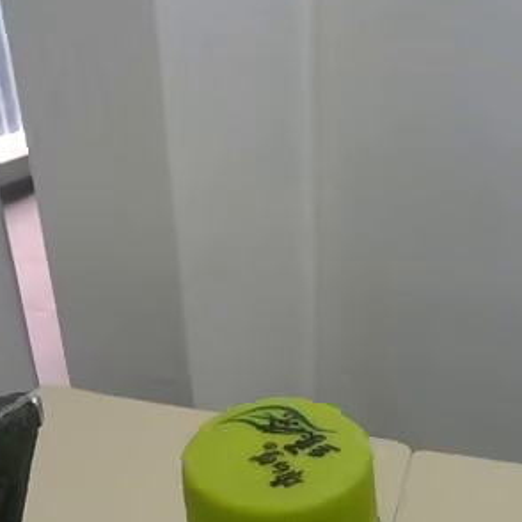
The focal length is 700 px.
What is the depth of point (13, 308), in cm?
89.1
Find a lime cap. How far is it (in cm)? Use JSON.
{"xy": [281, 501], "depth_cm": 9.7}
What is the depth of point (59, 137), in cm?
82.3
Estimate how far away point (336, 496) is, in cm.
9.8
